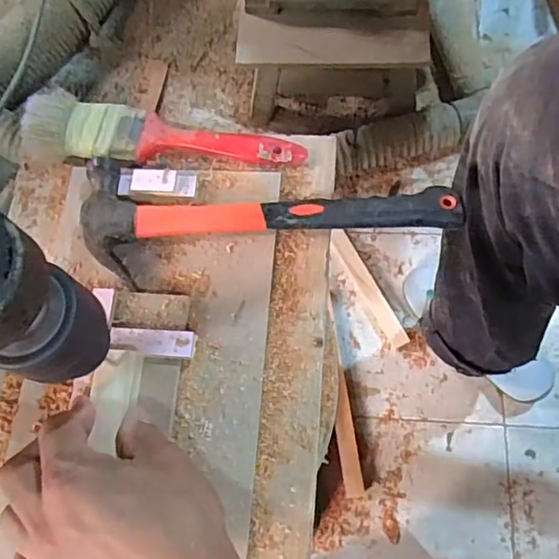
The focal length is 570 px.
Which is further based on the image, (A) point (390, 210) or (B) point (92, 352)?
(A) point (390, 210)

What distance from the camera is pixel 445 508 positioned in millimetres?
783

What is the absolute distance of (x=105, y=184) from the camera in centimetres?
41.1

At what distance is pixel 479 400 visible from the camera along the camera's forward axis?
0.827 m

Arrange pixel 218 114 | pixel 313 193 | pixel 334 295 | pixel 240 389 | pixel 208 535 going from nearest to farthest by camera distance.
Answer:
pixel 208 535, pixel 240 389, pixel 313 193, pixel 334 295, pixel 218 114

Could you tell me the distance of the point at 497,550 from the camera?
0.757 m

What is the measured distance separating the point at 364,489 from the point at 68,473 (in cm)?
59.1

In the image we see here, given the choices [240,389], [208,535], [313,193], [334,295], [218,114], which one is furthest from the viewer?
[218,114]

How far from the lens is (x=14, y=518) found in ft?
1.006

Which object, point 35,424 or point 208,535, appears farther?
point 35,424

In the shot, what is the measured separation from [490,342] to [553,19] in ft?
2.343

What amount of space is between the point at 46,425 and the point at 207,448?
10.1 cm

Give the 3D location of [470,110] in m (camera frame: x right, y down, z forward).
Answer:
(0.305, -0.271, 0.915)

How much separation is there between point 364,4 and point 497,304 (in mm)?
439

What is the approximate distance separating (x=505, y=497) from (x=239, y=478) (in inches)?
22.41

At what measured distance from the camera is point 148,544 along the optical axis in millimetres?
265

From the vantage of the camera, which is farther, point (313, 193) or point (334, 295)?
point (334, 295)

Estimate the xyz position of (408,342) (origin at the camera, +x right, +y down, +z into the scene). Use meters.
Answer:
(0.194, 0.095, 0.861)

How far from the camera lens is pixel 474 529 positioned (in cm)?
76.9

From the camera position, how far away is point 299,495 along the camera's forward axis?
355mm

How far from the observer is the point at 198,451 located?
0.362m

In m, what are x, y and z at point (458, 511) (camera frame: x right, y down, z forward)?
(0.245, 0.317, 0.781)

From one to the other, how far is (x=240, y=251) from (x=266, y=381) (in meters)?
0.095
